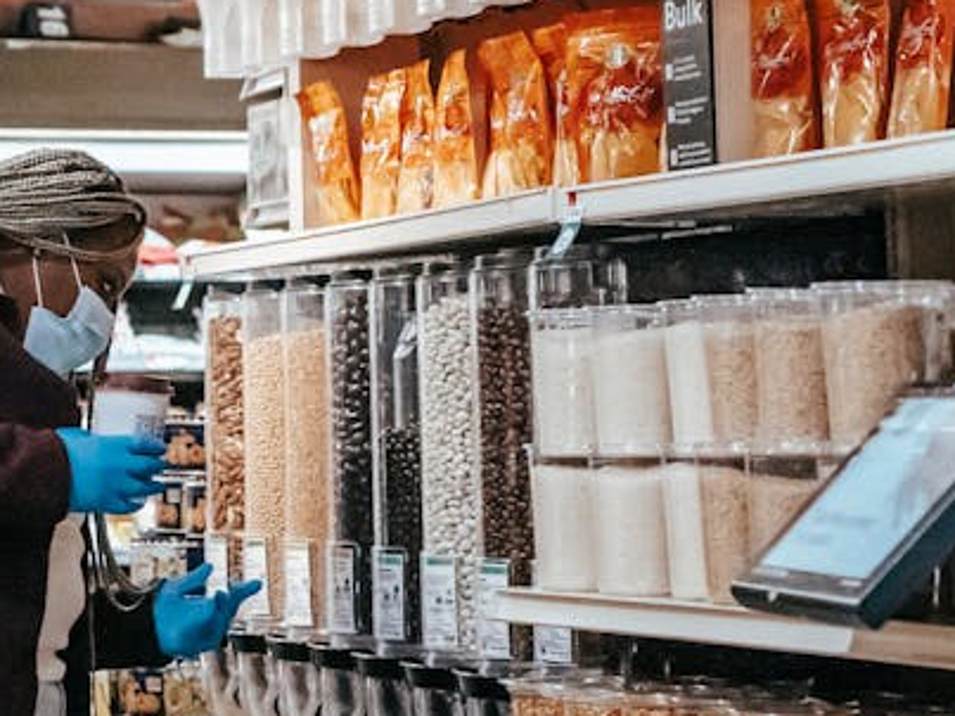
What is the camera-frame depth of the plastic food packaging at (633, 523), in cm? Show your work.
Edges: (622, 465), (630, 597)
Physical size across the line of sight ≈ 14.3 cm
Size in pixels = √((630 - 622)² + (597 - 465)²) = 132 px
Focal length ≈ 2320 px
Depth = focal length × physical size / size in pixels = 2320 × 14.3 / 132 = 251.3 cm
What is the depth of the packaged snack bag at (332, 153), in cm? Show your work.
Edges: (323, 80), (336, 224)
Physical size across the line of sight ≈ 22.2 cm
Size in pixels = √((336 - 323)² + (224 - 80)²) = 145 px
Depth = focal length × physical size / size in pixels = 2320 × 22.2 / 145 = 355.2 cm
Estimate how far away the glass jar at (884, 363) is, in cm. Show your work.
Edges: (848, 281), (848, 452)
Physical size across the line of sight ≈ 15.9 cm
Size in pixels = 452 - 281 = 171 px
Depth = focal length × physical size / size in pixels = 2320 × 15.9 / 171 = 215.7 cm
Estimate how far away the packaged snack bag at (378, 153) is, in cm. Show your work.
Edges: (385, 72), (376, 218)
Physical size across the line of sight ≈ 21.5 cm
Size in pixels = √((385 - 376)² + (218 - 72)²) = 146 px
Depth = focal length × physical size / size in pixels = 2320 × 21.5 / 146 = 341.6 cm
